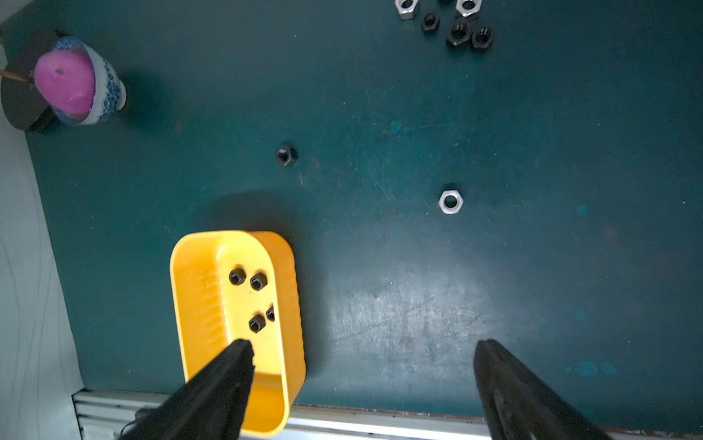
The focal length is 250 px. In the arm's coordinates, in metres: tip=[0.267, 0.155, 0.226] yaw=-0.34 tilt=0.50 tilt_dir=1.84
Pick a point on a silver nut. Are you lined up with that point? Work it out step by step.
Silver nut: at (450, 206)
Going straight down, the gripper lands at: (408, 250)
Offset right in the image ≈ 0.046 m
Offset up in the image ≈ 0.051 m
Image right, in the arm's axes = (cos(yaw), sin(yaw)) = (cos(-0.34), sin(-0.34)) = (0.943, -0.333)
Image up, in the arm's axes = (-sin(yaw), cos(yaw)) = (0.333, 0.943)
Move = offset right · image right + offset up · image up = 0.046 · (0.943, -0.333) + 0.051 · (0.333, 0.943) = (0.060, 0.033) m
New position = tip + move = (0.267, 0.155) + (0.060, 0.033) = (0.327, 0.188) m
Length of the move = √(0.060² + 0.033²) = 0.068 m
Lined up (within 0.02 m)? 0.068 ≥ 0.02, so no
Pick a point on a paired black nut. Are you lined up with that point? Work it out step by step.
Paired black nut: at (286, 154)
Going straight down, the gripper lands at: (408, 250)
Offset right in the image ≈ -0.163 m
Offset up in the image ≈ 0.113 m
Image right, in the arm's axes = (cos(yaw), sin(yaw)) = (cos(-0.34), sin(-0.34)) = (0.943, -0.333)
Image up, in the arm's axes = (-sin(yaw), cos(yaw)) = (0.333, 0.943)
Move = offset right · image right + offset up · image up = -0.163 · (0.943, -0.333) + 0.113 · (0.333, 0.943) = (-0.116, 0.161) m
New position = tip + move = (0.267, 0.155) + (-0.116, 0.161) = (0.151, 0.316) m
Length of the move = √((-0.116)² + 0.161²) = 0.198 m
Lined up (within 0.02 m)? 0.198 ≥ 0.02, so no
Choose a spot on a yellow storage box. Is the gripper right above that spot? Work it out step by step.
Yellow storage box: at (220, 306)
Going straight down, the gripper lands at: (408, 250)
Offset right in the image ≈ -0.289 m
Offset up in the image ≈ -0.101 m
Image right, in the arm's axes = (cos(yaw), sin(yaw)) = (cos(-0.34), sin(-0.34)) = (0.943, -0.333)
Image up, in the arm's axes = (-sin(yaw), cos(yaw)) = (0.333, 0.943)
Move = offset right · image right + offset up · image up = -0.289 · (0.943, -0.333) + (-0.101) · (0.333, 0.943) = (-0.306, 0.001) m
New position = tip + move = (0.267, 0.155) + (-0.306, 0.001) = (-0.039, 0.156) m
Length of the move = √((-0.306)² + 0.001²) = 0.306 m
Lined up (within 0.02 m)? 0.306 ≥ 0.02, so no
